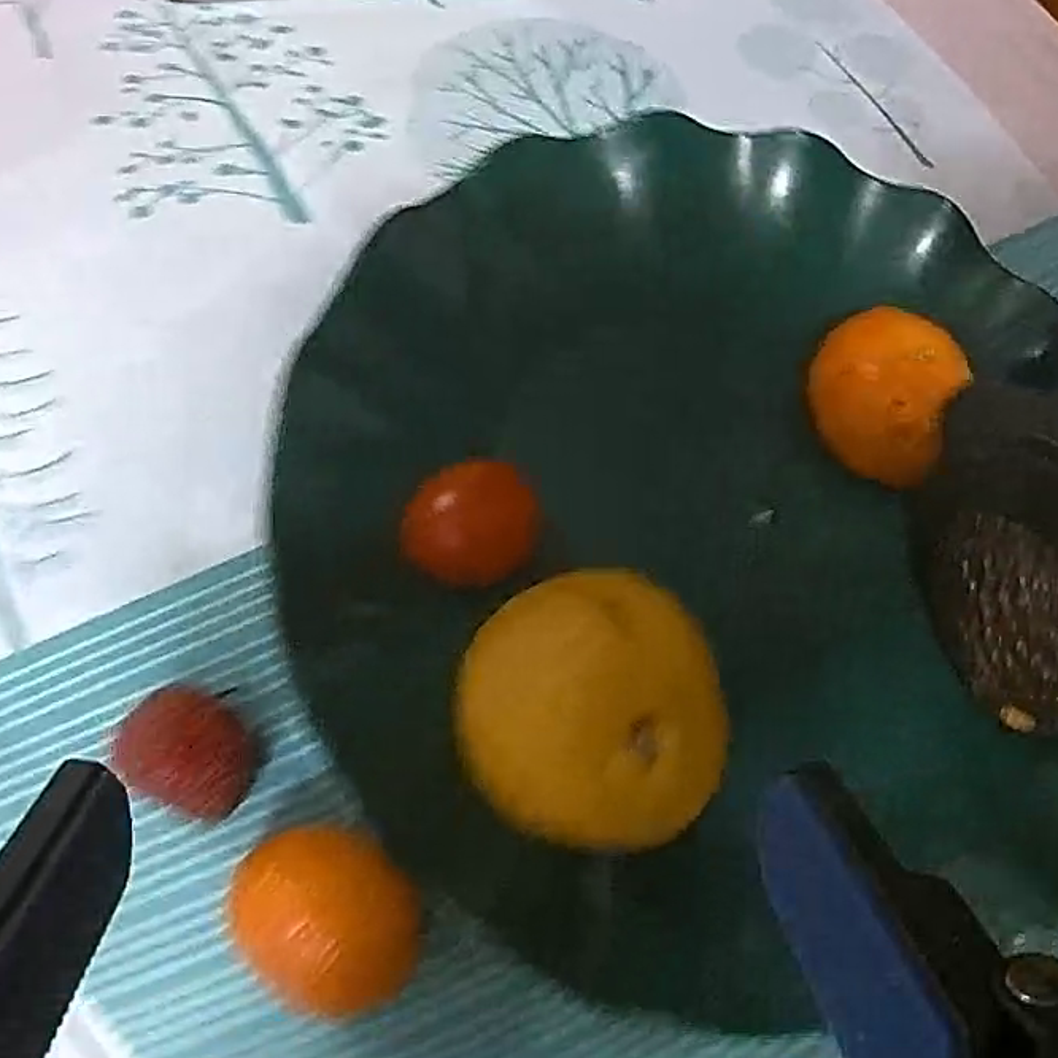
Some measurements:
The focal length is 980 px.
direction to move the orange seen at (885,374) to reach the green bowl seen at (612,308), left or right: left
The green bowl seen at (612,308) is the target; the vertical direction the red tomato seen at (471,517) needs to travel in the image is up.
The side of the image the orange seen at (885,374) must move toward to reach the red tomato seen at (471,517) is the left.
